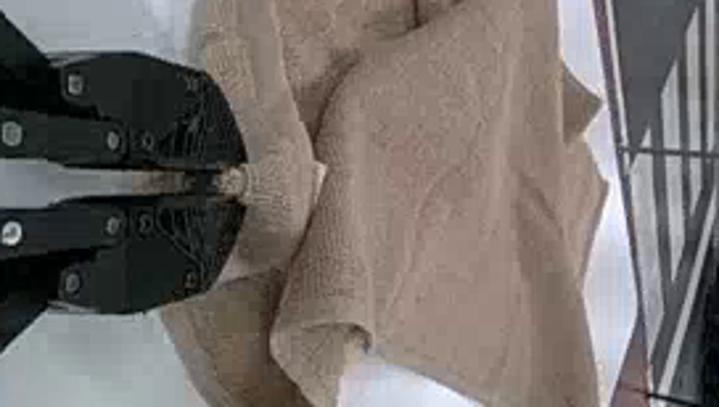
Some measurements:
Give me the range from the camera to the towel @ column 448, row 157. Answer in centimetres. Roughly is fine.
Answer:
32 centimetres.
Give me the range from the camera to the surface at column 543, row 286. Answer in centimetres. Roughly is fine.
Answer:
47 centimetres.
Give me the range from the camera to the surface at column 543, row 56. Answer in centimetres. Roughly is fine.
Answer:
38 centimetres.
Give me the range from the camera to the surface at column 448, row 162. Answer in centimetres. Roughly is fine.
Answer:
32 centimetres.
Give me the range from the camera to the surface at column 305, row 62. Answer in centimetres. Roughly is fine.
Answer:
26 centimetres.
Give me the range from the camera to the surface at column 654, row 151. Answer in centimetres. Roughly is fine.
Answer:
322 centimetres.
